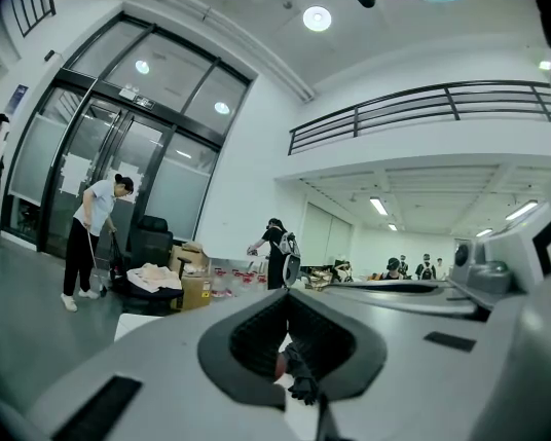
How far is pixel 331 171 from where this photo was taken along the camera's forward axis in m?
2.246

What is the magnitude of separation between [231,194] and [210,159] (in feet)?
2.544

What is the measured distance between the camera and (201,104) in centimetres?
233.6

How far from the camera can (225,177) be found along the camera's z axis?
2.566m

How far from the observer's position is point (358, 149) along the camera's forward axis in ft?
6.013

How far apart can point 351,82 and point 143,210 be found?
15.022ft

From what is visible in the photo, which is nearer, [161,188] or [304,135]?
[161,188]

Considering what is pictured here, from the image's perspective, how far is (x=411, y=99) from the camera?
141.0 centimetres

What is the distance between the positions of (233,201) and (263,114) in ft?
6.508

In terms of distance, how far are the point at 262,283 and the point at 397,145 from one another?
257.4cm

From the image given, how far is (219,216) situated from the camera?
8.397 feet

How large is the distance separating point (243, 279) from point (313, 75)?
14.464 ft

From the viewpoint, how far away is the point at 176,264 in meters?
1.762

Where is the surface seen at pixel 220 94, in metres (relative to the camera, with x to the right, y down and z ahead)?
(-1.152, -2.530, 2.523)

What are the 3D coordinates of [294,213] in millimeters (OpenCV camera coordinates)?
(451, -171, 3663)

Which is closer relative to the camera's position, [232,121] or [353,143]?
[353,143]

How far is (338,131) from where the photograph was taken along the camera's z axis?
2.381 meters

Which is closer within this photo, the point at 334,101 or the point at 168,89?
the point at 168,89

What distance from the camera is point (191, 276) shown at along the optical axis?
1.727 metres

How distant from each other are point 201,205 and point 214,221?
1.322 ft

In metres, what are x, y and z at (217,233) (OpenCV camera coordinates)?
(-0.980, 0.229, 2.556)
